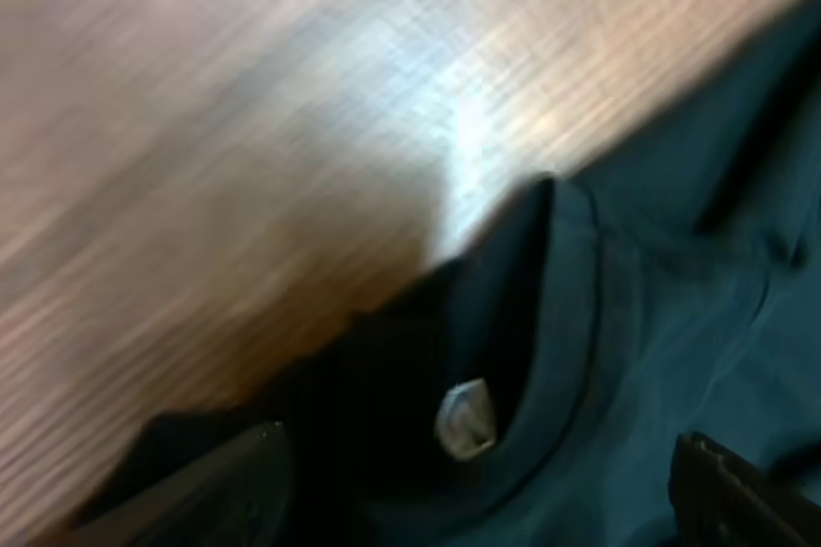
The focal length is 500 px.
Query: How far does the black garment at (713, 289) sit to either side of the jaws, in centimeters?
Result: Right by 7.8 cm
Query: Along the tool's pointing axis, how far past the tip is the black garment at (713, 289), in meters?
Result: Roughly 0.076 m
